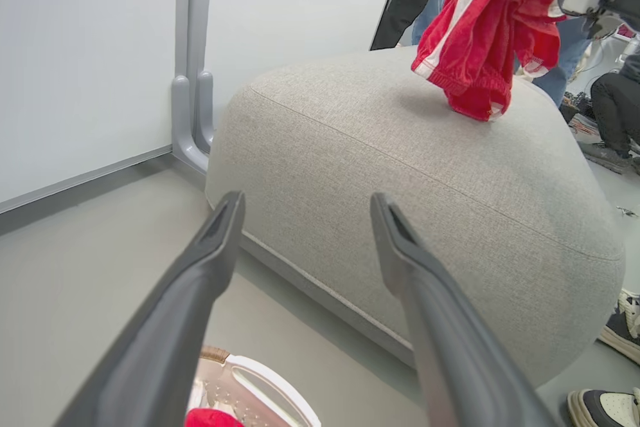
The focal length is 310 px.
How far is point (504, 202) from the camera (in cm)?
33.0
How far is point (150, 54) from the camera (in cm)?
56.8
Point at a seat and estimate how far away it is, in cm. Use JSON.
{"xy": [401, 156], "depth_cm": 36.4}
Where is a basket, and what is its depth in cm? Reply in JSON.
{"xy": [266, 388], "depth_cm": 29.7}
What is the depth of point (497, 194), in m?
0.335
